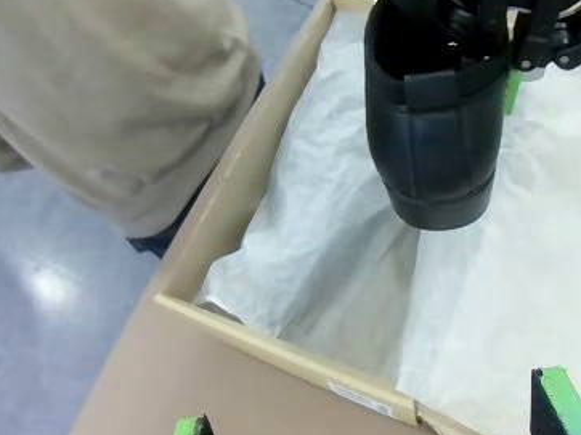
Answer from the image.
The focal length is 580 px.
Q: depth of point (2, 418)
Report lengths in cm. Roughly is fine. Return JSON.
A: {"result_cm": 166}
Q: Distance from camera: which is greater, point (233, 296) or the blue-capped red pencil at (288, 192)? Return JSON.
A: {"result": null}
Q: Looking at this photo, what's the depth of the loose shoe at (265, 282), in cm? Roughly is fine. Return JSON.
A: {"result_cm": null}
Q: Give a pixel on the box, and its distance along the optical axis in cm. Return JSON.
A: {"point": [280, 352], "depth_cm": 39}
